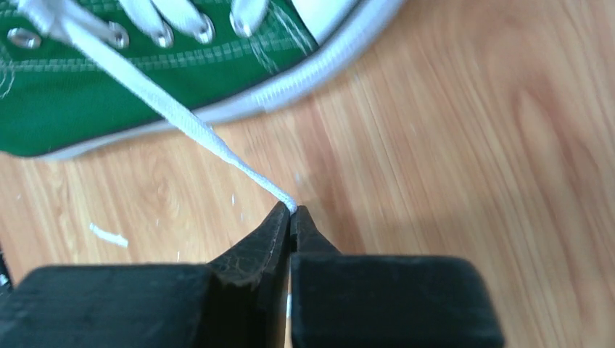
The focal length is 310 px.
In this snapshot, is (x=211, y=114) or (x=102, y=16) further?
(x=211, y=114)

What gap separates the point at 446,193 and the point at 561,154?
47 mm

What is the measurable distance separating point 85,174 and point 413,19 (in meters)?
0.217

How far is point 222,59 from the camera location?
0.127 meters

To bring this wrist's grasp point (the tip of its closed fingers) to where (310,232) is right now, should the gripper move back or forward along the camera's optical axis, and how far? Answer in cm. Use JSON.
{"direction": "back", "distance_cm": 4.4}

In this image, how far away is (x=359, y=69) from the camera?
5.74 inches

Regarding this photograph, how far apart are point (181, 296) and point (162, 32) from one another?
0.380 ft

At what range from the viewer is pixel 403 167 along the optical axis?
145 millimetres

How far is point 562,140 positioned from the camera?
12.6 cm

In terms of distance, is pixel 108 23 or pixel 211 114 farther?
pixel 211 114

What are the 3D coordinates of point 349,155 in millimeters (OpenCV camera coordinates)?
(22, -8, 152)

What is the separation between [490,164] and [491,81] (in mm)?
35

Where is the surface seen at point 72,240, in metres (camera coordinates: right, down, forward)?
(-0.163, 0.048, 0.216)

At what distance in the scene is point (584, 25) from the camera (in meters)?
0.119

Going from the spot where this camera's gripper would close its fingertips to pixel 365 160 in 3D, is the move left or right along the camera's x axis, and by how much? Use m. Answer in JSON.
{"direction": "right", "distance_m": 0.035}

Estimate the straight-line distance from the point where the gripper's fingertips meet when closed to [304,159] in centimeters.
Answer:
2.7

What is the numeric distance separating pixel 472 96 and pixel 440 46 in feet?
0.084

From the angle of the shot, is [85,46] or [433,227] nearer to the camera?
[85,46]

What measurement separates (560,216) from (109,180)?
0.800 feet

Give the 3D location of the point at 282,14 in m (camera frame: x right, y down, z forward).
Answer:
(-0.008, -0.058, 0.114)

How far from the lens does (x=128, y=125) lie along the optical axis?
0.518 ft

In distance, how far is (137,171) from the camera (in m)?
0.192

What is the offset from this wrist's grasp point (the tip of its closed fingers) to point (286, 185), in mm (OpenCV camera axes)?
(-3, -11, 14)

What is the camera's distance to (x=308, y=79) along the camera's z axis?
13.2 cm

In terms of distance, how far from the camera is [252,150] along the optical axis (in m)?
0.167
